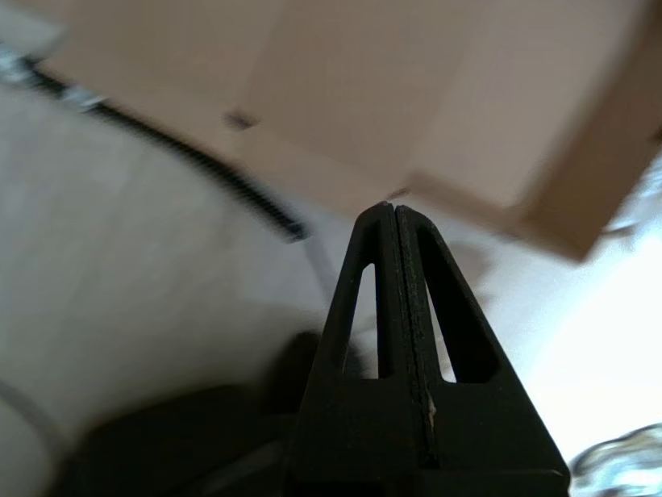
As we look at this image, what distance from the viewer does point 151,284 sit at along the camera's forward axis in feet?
1.917

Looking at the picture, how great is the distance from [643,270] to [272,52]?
0.764 meters

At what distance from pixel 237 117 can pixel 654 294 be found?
849 millimetres

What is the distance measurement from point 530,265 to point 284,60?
20.08 inches

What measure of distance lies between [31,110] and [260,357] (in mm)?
384

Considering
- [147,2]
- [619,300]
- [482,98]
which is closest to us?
[147,2]

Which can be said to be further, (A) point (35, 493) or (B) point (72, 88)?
(A) point (35, 493)

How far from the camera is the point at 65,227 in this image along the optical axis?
524mm

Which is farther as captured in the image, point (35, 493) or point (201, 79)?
point (35, 493)

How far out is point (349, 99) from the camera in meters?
0.456

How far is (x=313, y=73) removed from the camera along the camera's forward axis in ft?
1.479

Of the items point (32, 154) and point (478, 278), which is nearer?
point (32, 154)

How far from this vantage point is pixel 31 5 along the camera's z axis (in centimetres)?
42.6

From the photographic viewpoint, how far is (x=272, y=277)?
631mm

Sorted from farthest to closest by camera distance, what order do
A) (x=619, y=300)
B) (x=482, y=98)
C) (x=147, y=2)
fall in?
1. (x=619, y=300)
2. (x=482, y=98)
3. (x=147, y=2)

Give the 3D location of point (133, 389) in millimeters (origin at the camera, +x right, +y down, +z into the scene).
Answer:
(-242, 172, 644)

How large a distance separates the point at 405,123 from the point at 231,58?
0.162 m

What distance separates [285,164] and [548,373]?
0.706 meters

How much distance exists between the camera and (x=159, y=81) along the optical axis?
45.7 cm

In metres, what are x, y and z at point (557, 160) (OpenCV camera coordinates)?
(0.308, -0.121, 0.696)

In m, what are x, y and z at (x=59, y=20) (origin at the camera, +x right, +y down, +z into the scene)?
(-0.227, -0.191, 0.436)

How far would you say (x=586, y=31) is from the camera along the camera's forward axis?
2.008ft

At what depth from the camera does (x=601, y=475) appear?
1167 millimetres
